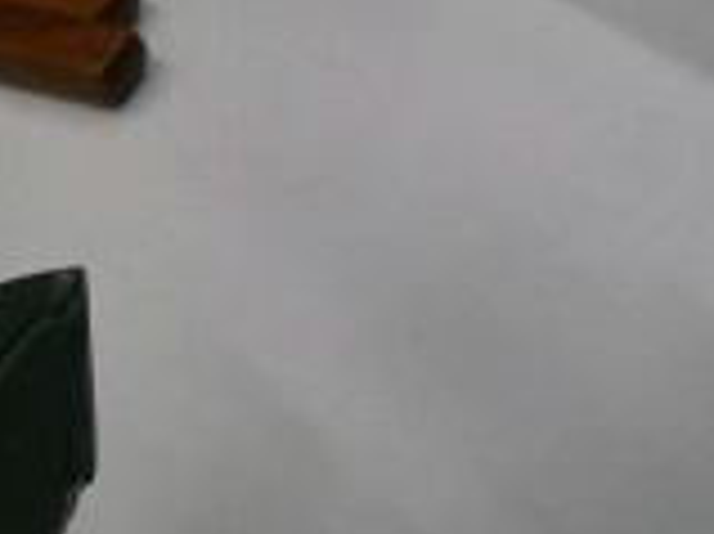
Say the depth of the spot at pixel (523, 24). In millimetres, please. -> Somewhere near 198 millimetres.
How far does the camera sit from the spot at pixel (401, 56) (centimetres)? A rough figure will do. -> I'd estimate 19 centimetres.
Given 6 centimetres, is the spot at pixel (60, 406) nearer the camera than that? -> no
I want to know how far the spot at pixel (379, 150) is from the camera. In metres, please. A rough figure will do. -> Roughly 0.18 metres.
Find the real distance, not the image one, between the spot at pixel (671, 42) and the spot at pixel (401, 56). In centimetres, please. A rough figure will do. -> That's roughly 5 centimetres.
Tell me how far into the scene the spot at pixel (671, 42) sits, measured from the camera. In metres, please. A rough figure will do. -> 0.19 metres.
